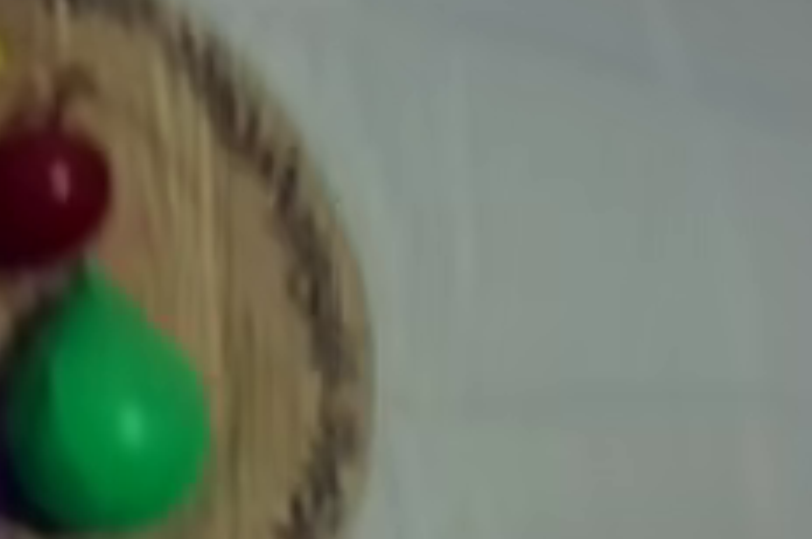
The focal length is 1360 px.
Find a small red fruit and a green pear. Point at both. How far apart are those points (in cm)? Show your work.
Small red fruit: pixel (29, 194), depth ~ 42.4 cm
Green pear: pixel (103, 407), depth ~ 40.5 cm
Gap across the image ~ 7.5 cm
Depth gap = 42.4 - 40.5 = 1.9 cm
Distance = sqrt(gap across the image**2 + depth gap**2) = sqrt(7.5**2 + 1.9**2) = 7.7 cm
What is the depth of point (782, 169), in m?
0.77
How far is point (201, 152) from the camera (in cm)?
50.6
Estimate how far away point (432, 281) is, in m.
0.58
